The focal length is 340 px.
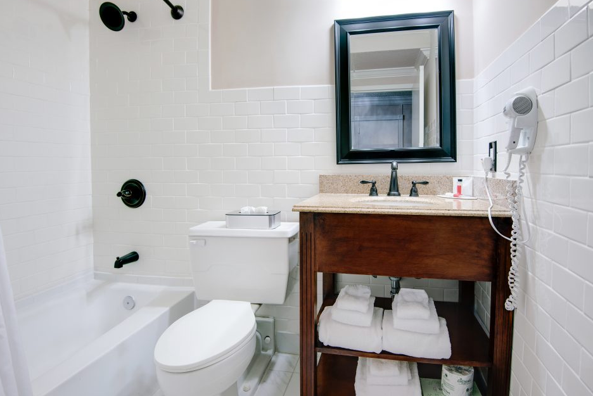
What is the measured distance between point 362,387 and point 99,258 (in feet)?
5.99

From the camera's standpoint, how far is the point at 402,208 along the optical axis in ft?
4.27

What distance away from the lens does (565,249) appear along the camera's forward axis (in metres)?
0.93

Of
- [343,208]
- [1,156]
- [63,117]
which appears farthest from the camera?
[63,117]

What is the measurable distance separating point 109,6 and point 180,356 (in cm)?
192

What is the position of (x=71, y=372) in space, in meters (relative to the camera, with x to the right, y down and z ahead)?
(-0.83, 0.65, 1.25)

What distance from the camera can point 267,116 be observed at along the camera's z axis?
200 cm

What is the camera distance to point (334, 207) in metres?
1.31

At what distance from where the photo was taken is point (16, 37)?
1.75m

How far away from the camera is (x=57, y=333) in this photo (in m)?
1.88

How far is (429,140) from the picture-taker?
184 centimetres

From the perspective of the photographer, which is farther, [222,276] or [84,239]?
[84,239]

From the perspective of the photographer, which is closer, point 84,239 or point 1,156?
point 1,156

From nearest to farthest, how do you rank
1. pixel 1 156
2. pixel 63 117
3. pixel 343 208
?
pixel 343 208, pixel 1 156, pixel 63 117

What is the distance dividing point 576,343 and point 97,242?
2.45 meters

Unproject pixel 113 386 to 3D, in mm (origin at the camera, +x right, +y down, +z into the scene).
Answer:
(-776, 800, 1436)

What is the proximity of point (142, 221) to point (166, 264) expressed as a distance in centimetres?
32

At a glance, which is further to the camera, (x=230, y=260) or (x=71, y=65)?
(x=71, y=65)

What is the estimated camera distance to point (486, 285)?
1561 millimetres

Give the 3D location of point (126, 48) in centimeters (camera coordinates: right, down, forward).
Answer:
(-108, -95, 213)

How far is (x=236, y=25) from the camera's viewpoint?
2.01 meters

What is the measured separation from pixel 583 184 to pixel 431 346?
2.53 ft

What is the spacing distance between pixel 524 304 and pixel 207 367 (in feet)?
3.68
